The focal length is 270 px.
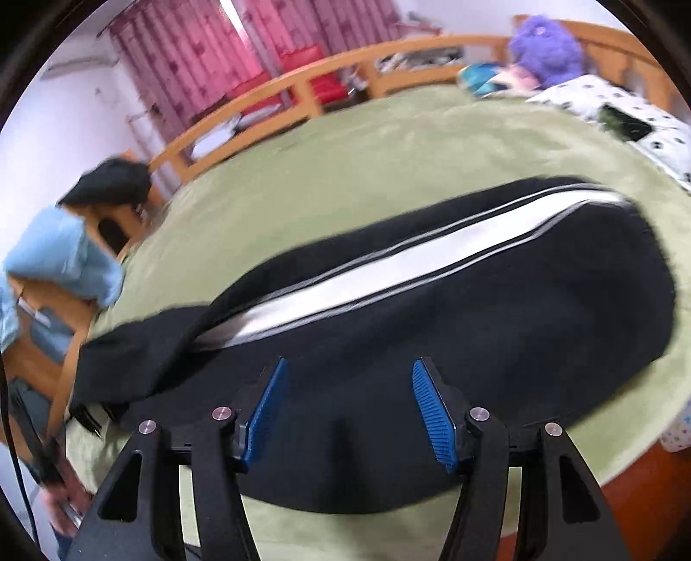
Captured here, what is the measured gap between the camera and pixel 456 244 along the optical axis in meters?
0.236

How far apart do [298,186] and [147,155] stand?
2116mm

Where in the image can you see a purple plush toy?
(546, 43)

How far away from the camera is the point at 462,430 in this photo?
7.1 centimetres

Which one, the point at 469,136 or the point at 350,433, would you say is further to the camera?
the point at 469,136

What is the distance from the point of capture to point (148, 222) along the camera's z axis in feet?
3.190

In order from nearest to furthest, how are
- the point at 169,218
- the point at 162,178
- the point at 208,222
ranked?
the point at 208,222 → the point at 169,218 → the point at 162,178

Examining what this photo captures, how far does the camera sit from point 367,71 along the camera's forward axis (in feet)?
2.588

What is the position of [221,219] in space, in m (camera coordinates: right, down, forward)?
(-0.327, -0.191, 0.605)

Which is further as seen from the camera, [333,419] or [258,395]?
[333,419]

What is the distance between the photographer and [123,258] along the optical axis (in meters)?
0.789

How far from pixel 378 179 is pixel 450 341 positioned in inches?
13.94

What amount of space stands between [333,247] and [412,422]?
18.2 cm

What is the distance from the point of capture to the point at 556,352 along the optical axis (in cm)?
15.3

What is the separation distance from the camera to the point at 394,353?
0.209m

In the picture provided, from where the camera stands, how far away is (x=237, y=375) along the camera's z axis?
25.5 cm

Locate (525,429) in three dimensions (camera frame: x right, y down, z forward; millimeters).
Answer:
(58, 45, 67)

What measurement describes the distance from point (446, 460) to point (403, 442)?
0.109m
